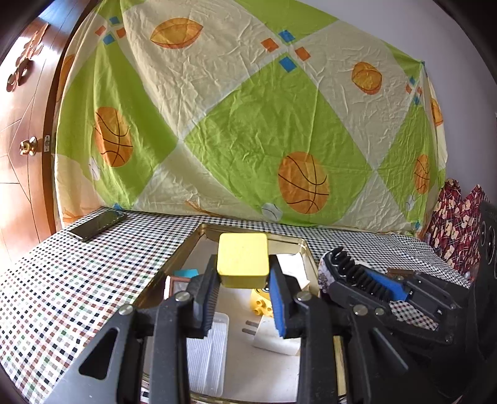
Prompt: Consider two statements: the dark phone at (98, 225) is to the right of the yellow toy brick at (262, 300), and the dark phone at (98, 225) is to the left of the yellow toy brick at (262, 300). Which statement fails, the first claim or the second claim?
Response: the first claim

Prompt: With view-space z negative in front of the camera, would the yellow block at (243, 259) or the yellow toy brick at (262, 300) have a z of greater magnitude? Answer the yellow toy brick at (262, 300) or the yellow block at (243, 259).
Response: the yellow toy brick

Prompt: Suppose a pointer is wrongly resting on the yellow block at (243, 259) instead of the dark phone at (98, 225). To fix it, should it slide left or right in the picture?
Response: left

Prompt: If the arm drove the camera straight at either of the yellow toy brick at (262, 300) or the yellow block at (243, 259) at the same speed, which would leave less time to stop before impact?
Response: the yellow block

